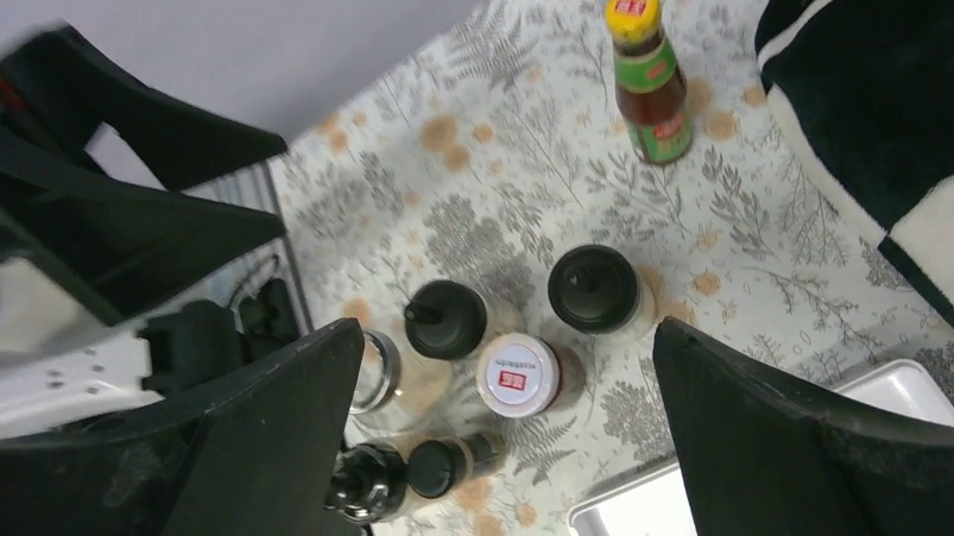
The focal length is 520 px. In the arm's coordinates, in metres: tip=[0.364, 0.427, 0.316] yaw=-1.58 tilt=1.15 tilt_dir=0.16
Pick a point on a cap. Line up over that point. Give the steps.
Cap: at (446, 309)
Going straight down, the gripper lands at: (641, 364)
Gap right in the picture ≈ -0.129 m
Gap up in the picture ≈ 0.039 m
Picture right, in the arm's axes = (cos(yaw), sin(yaw)) = (cos(-1.58), sin(-1.58)) = (-0.009, -1.000)
Picture up, in the arm's axes = (-sin(yaw), cos(yaw)) = (1.000, -0.009)
Move = gap right × picture right + gap up × picture up = -0.129 × (-0.009, -1.000) + 0.039 × (1.000, -0.009) = (0.040, 0.129) m
Goal = tip + move = (0.364, 0.427) + (0.040, 0.129) = (0.404, 0.556) m
Distance to move = √(0.040² + 0.129²) = 0.135 m
Lined up already (within 0.02 m)? 0.135 ≥ 0.02, so no
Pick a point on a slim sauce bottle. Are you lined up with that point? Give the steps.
Slim sauce bottle: at (649, 74)
Going straight down, the gripper lands at: (641, 364)
Gap right in the picture ≈ 0.035 m
Gap up in the picture ≈ 0.181 m
Picture right, in the arm's axes = (cos(yaw), sin(yaw)) = (cos(-1.58), sin(-1.58)) = (-0.009, -1.000)
Picture up, in the arm's axes = (-sin(yaw), cos(yaw)) = (1.000, -0.009)
Move = gap right × picture right + gap up × picture up = 0.035 × (-0.009, -1.000) + 0.181 × (1.000, -0.009) = (0.181, -0.037) m
Goal = tip + move = (0.364, 0.427) + (0.181, -0.037) = (0.545, 0.390) m
Distance to move = √(0.181² + (-0.037)²) = 0.185 m
Lined up (within 0.02 m)? 0.185 ≥ 0.02, so no
